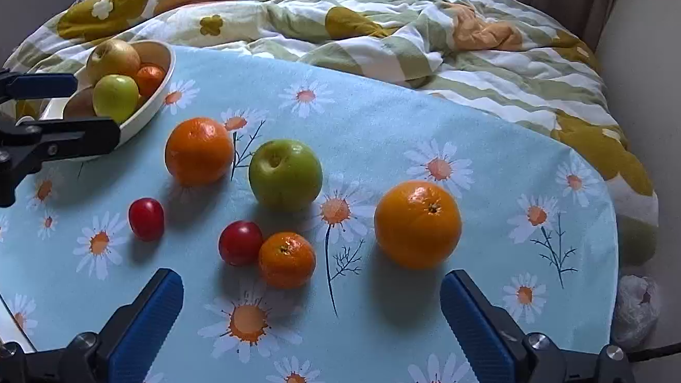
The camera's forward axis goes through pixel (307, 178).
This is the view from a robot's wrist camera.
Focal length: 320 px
Input: x, y, z in centimetres of the green apple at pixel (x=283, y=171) relative to the camera (x right, y down, z forward)?
Output: (-1.6, -0.9, 20.5)
